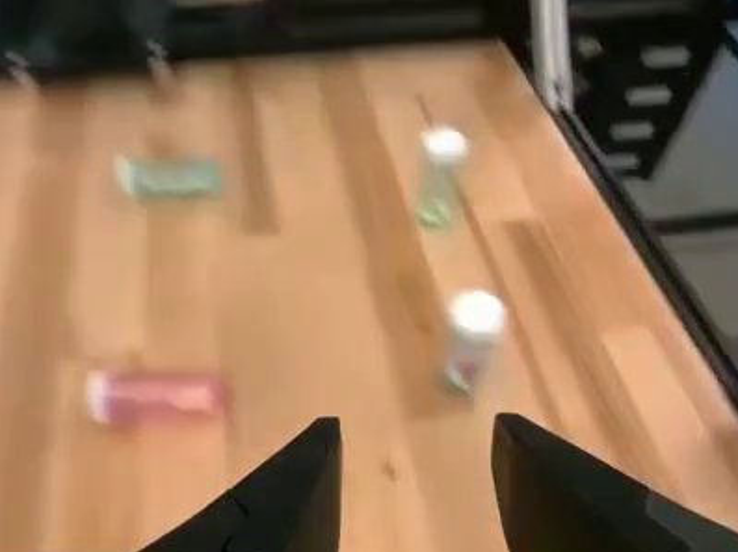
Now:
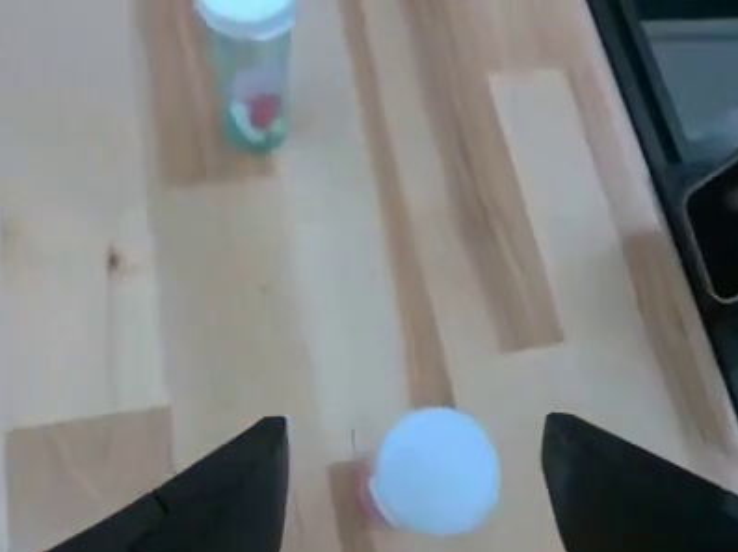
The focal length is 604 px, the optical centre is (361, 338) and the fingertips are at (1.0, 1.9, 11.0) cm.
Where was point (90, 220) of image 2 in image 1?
[369, 443]
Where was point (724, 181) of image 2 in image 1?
out of view
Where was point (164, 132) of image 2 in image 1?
[404, 386]
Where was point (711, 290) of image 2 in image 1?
out of view
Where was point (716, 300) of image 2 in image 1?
out of view
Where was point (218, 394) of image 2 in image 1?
out of view
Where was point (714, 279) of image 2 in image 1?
out of view
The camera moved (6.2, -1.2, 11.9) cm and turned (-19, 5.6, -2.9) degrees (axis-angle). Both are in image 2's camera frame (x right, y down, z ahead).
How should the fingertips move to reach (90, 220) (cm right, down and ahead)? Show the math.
Same point in image 1: (369, 443)
Lens distortion: small
Corrected for the turn = (369, 443) rotated by (19, -5.6, 2.9) degrees = (309, 240)
Disparity in x = 309 - 90 = 219 px
Pixels from centre = 309 - 361 = -52 px
Depth = (focal length * move right - pixels from centre * move ahead) / disparity = (604 * 6.2 - (-52) * 11.9) / 219 = (3744.8 - (-618.8)) / 219 = 4363.6 / 219 = 19.9 cm
Right of the camera = (x - centre x) * depth / focal length = (90 - 361) * 19.9 / 604 = -8.9 cm
Down from the camera = (y - centre y) * depth / focal length = (220 - 338) * 19.9 / 604 = -3.9 cm
Offset = (right, down, depth) - fingertips = (-8.9, -3.9, 19.9) - (1.0, 1.9, 11.0) = (-9.9, -5.8, 8.9) cm
Between the fingers? no
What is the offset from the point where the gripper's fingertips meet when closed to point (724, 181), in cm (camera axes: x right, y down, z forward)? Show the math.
Same point in image 1: out of view, so can't triangulate
Estimated depth: about 19.5 cm
Right of the camera = (x - centre x) * depth / focal length = (724 - 361) * 19.5 / 604 = 11.7 cm
Down from the camera = (y - centre y) * depth / focal length = (181 - 338) * 19.5 / 604 = -5.1 cm
Offset = (right, down, depth) - fingertips = (11.7, -5.1, 19.5) - (1.0, 1.9, 11.0) = (10.7, -7.0, 8.5) cm
Between the fingers? no
